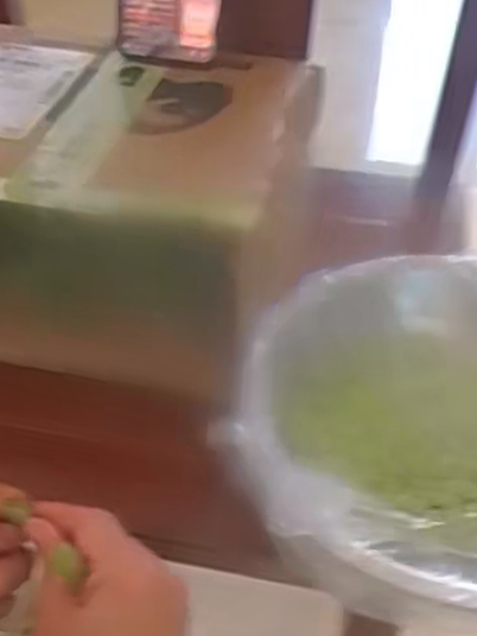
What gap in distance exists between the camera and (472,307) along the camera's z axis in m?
0.544

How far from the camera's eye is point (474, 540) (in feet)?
1.281

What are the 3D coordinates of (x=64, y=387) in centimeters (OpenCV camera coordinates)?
(-11.5, 4.7, 53.5)

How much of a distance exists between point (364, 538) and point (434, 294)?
0.205 meters

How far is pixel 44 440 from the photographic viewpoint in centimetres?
52.2

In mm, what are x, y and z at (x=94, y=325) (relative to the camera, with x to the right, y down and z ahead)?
(-93, 6, 529)

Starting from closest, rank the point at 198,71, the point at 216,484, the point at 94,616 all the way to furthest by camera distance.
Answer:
the point at 94,616
the point at 216,484
the point at 198,71

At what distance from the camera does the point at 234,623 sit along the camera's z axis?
0.896 metres

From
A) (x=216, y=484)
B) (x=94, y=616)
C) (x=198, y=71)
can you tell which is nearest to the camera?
(x=94, y=616)

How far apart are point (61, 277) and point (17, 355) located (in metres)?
0.065

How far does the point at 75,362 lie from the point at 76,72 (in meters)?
0.232

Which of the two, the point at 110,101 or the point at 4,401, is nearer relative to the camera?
the point at 4,401

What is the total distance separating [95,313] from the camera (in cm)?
52.5

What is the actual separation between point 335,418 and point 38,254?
20.9 centimetres

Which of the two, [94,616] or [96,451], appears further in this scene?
[96,451]

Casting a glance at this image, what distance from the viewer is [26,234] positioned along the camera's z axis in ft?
1.673

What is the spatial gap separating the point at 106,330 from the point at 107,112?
166 millimetres

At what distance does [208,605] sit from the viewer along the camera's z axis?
900 mm

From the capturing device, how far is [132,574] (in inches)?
13.67

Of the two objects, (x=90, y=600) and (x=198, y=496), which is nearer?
(x=90, y=600)

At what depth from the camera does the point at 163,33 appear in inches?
24.69

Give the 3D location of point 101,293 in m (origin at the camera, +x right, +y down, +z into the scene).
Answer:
(-0.087, -0.014, 0.518)
